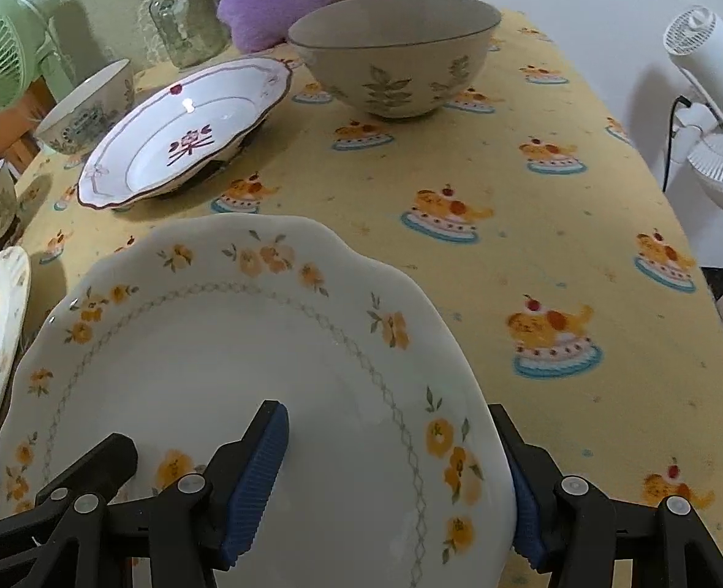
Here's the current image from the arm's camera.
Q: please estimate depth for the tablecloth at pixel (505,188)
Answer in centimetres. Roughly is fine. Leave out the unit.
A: 18
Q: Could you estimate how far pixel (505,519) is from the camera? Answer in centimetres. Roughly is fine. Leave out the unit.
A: 7
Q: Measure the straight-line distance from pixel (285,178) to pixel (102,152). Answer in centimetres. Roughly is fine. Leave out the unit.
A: 18
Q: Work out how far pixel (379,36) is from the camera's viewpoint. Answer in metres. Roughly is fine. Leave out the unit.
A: 0.22
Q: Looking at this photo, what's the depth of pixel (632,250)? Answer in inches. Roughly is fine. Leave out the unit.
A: 6
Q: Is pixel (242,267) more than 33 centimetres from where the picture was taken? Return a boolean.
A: false
